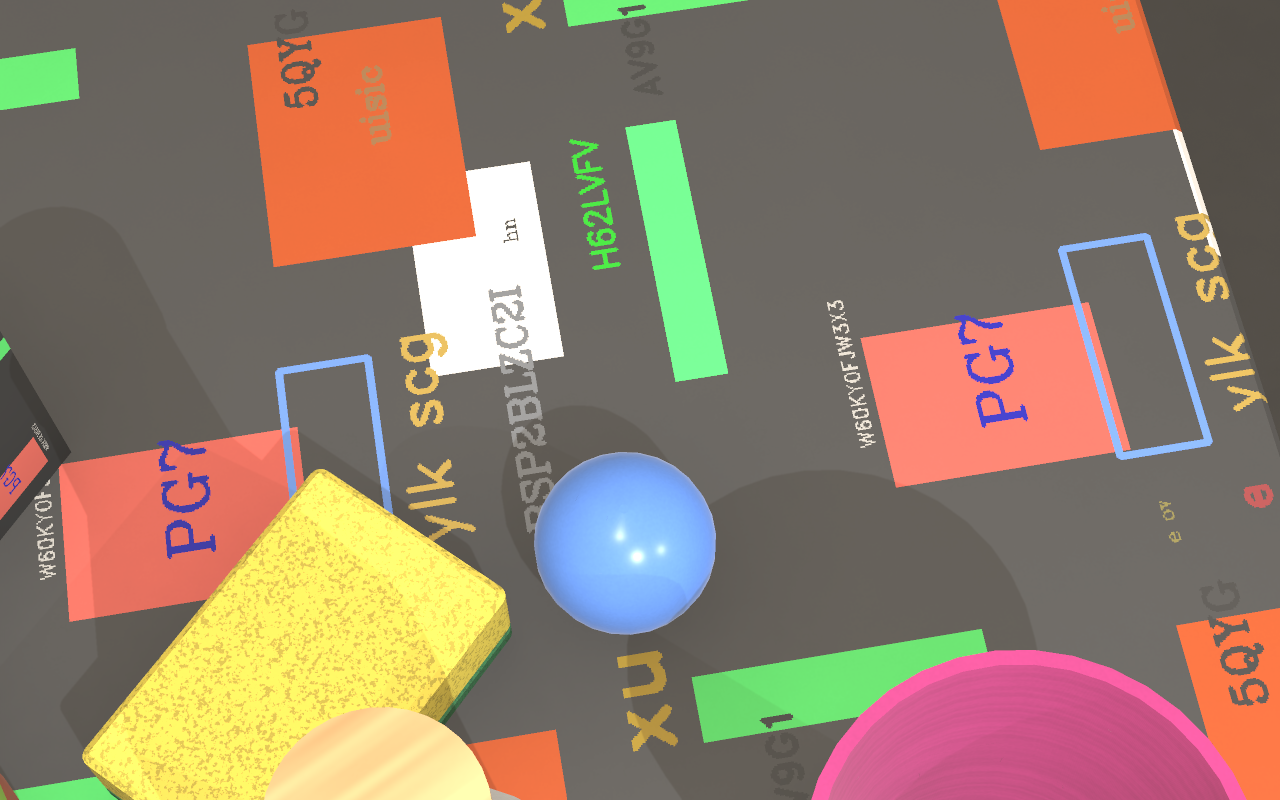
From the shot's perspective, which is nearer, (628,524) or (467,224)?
(628,524)

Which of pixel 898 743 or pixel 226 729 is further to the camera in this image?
pixel 226 729

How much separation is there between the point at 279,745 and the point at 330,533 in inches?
2.02

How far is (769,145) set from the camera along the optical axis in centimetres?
60.2

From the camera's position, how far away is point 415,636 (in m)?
0.515

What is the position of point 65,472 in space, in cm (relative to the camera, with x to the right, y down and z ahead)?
(-14.3, 1.8, 56.4)

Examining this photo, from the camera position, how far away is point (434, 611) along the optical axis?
0.517m

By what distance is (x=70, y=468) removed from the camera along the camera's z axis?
0.564 meters

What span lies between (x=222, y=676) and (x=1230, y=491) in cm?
24.9

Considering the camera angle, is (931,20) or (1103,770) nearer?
(1103,770)

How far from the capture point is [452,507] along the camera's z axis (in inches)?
22.02

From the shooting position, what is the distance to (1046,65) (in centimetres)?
61.2

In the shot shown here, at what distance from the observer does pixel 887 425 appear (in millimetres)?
568

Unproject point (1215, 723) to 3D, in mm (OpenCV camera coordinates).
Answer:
(136, 77, 535)

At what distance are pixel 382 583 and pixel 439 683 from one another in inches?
1.07

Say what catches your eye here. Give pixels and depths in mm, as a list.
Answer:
- ball [625, 543]: 511 mm

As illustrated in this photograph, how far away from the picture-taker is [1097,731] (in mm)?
453

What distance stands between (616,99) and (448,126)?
0.046m
